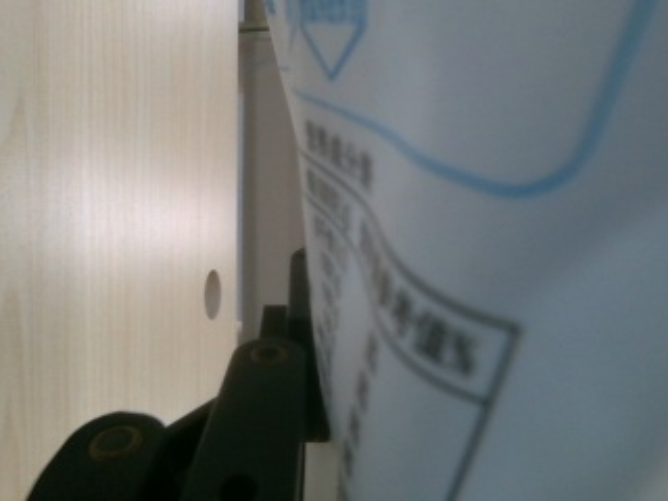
**Estimate the distance that separates the spot at pixel (122,78) and the spot at pixel (247,358). (in cm)**
25.6 cm

**Estimate the distance that separates the spot at pixel (21,117) and the spot at pixel (293,358). (in cm)**
18.4 cm

**Estimate the distance that separates the spot at pixel (195,84) and the spot at pixel (61,328). (in cm)**
25.5 cm

**In this image, which is closer: the spot at pixel (247,358) or the spot at pixel (122,78)?**
The spot at pixel (247,358)

**The spot at pixel (61,328) — depth, in cm?**
21.4 cm

